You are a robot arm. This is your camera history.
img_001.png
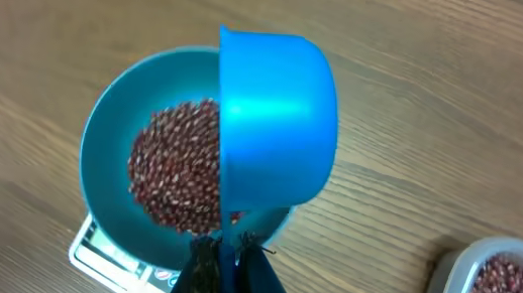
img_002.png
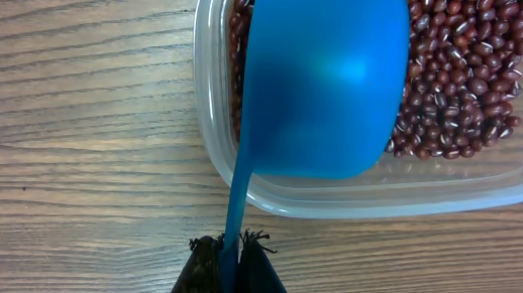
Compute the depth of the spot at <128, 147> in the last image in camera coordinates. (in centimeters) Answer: 19.2 cm
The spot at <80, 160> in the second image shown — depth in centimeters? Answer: 19.1 cm
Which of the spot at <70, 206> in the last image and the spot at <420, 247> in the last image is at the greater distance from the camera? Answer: The spot at <420, 247> in the last image
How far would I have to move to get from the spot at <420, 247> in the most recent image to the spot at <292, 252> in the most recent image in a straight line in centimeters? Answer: 8.9 cm
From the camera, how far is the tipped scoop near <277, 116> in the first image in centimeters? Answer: 10.1 cm
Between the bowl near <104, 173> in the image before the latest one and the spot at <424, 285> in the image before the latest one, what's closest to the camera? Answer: The bowl near <104, 173> in the image before the latest one
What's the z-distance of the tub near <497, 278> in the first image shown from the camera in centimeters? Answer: 29.3 cm
